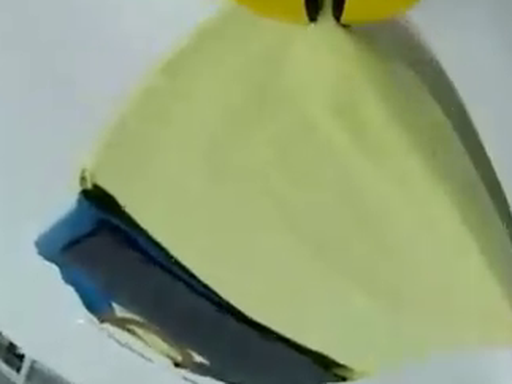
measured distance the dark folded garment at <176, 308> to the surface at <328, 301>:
141 mm.
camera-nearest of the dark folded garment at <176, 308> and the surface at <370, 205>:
The surface at <370, 205>.
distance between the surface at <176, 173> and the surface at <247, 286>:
106 mm.
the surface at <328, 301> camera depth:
245 mm.
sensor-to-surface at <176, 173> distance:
199 mm.
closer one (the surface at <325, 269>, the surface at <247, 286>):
The surface at <325, 269>.
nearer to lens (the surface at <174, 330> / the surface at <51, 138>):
The surface at <51, 138>.
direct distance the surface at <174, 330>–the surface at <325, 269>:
196 mm.
